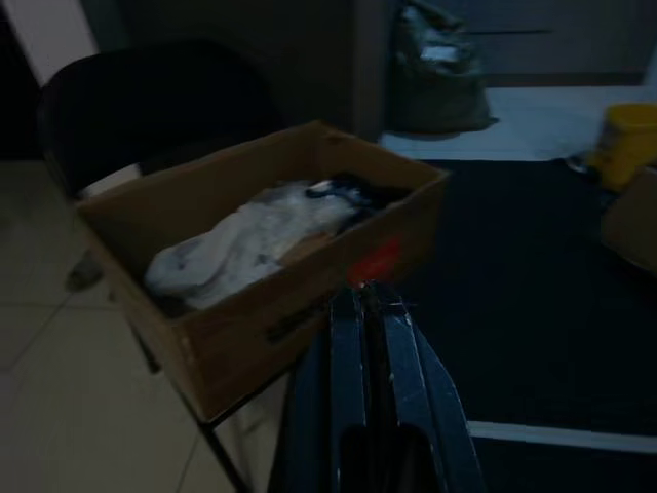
the cardboard box @ (257, 307) compared to pixel (59, 171), nearer: the cardboard box @ (257, 307)
closer to camera (pixel (252, 245) vs pixel (154, 158)): pixel (252, 245)
distance from camera to pixel (334, 187): 67 centimeters
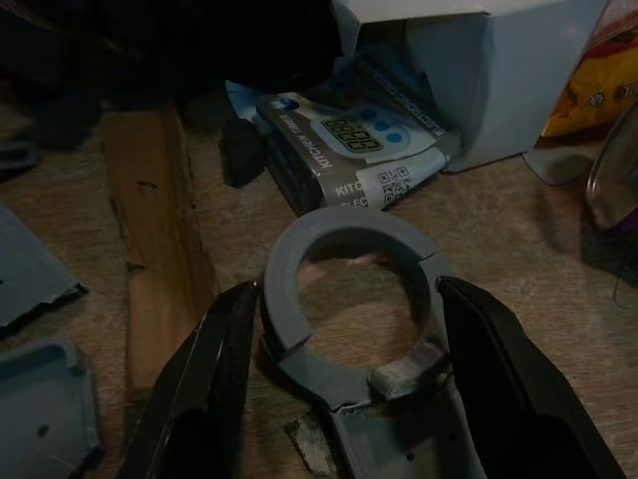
pixel (232, 319) compared to pixel (534, 408), nearer: pixel (534, 408)
closer to camera (pixel (455, 321) vs pixel (218, 379)): pixel (218, 379)
distance from camera to pixel (213, 394): 7 centimeters
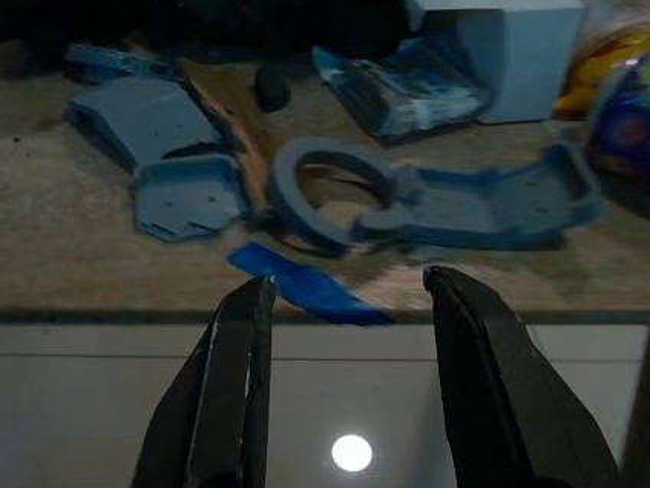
pixel (78, 164) compared to the blue scrap @ (298, 281), nearer: the blue scrap @ (298, 281)
closer to camera (the pale blue box @ (491, 32) vs pixel (480, 301)): pixel (480, 301)
distance from camera to pixel (338, 154): 28 centimeters
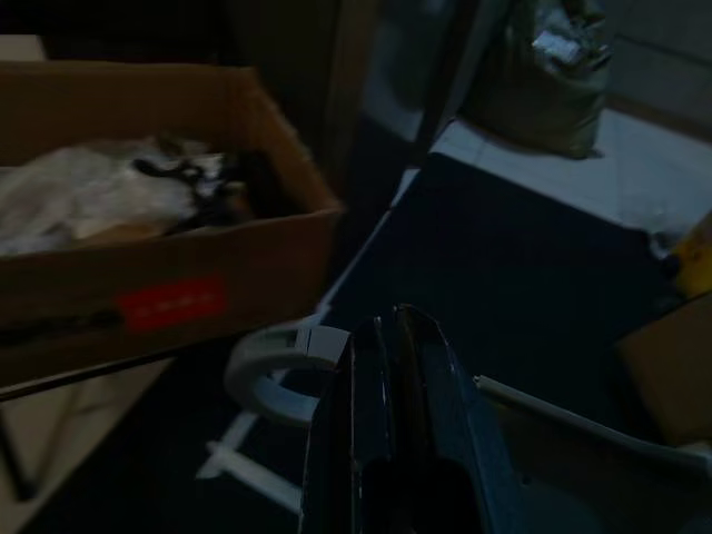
pixel (689, 258) compared to pixel (441, 405), nearer: pixel (441, 405)
closer to camera (pixel (56, 371) vs pixel (70, 160)): pixel (56, 371)
distance from camera to pixel (67, 229): 49 centimeters
